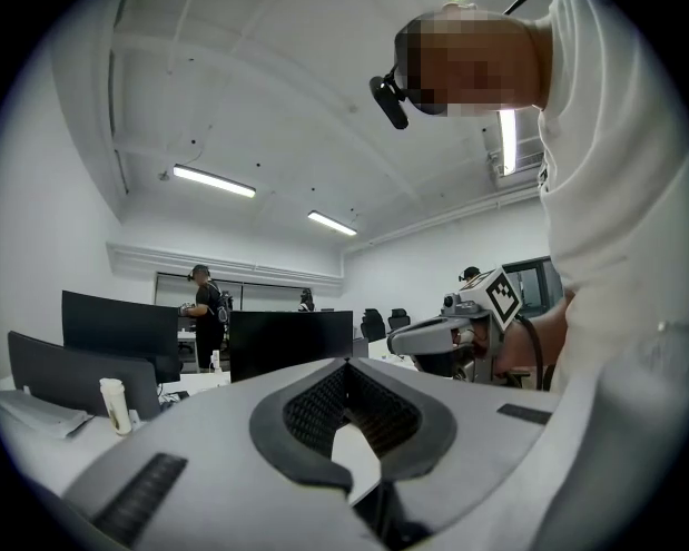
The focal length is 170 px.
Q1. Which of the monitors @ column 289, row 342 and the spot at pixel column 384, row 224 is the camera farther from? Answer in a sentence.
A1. Of the monitors @ column 289, row 342 and the spot at pixel column 384, row 224, the one with the larger depth is the spot at pixel column 384, row 224.

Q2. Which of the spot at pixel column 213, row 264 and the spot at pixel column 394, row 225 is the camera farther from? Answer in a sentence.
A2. Of the spot at pixel column 213, row 264 and the spot at pixel column 394, row 225, the one with the larger depth is the spot at pixel column 394, row 225.

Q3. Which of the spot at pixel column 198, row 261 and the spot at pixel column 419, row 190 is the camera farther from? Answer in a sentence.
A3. Of the spot at pixel column 198, row 261 and the spot at pixel column 419, row 190, the one with the larger depth is the spot at pixel column 419, row 190.

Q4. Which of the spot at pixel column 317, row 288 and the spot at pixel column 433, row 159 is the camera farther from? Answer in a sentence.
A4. Of the spot at pixel column 317, row 288 and the spot at pixel column 433, row 159, the one with the larger depth is the spot at pixel column 317, row 288.

